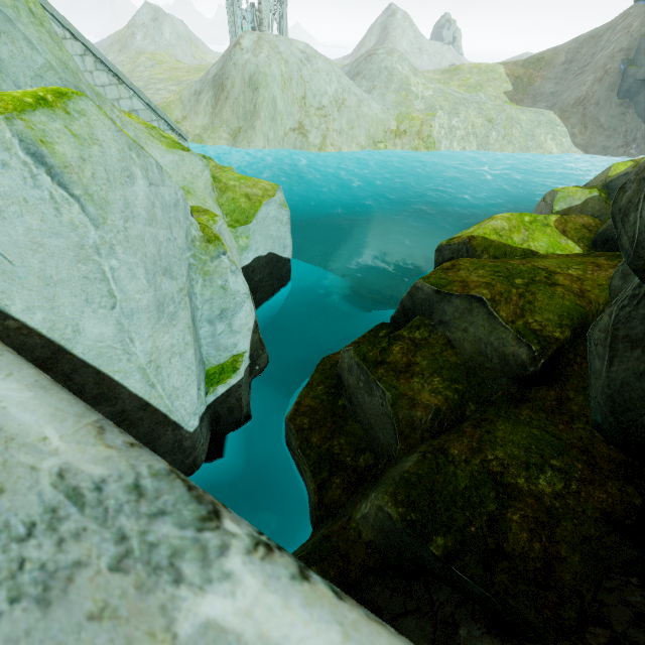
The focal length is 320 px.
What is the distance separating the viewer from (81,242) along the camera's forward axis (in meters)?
4.07

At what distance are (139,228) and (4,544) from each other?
5.23 meters

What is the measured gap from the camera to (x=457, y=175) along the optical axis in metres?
35.7

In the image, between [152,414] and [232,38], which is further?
[232,38]

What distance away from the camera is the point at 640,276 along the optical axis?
9.35 feet

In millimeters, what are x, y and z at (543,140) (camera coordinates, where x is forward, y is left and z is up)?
(37812, -25937, 21329)

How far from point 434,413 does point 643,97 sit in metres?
54.3

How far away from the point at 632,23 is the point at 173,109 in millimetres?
54275

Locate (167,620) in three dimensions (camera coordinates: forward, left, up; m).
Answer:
(0.38, 0.18, -0.35)

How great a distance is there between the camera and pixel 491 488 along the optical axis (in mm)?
5184

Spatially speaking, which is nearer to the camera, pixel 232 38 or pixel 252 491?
pixel 252 491

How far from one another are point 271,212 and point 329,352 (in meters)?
7.00

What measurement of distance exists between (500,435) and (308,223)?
2826cm

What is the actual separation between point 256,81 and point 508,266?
33.0 m

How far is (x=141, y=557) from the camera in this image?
426mm

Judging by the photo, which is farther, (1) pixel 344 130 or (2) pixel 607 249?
(1) pixel 344 130

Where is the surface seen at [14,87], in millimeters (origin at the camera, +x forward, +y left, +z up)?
(4219, 4028, 3078)

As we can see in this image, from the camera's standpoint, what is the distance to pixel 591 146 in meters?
38.5

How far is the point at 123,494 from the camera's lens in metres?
0.48

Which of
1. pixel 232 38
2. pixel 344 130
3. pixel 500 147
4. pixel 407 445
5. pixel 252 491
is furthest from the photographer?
pixel 232 38

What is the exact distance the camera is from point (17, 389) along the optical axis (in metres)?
0.61

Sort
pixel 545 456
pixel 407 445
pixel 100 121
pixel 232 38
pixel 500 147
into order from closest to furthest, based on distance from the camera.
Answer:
pixel 100 121 → pixel 545 456 → pixel 407 445 → pixel 500 147 → pixel 232 38

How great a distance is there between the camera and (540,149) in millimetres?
37312
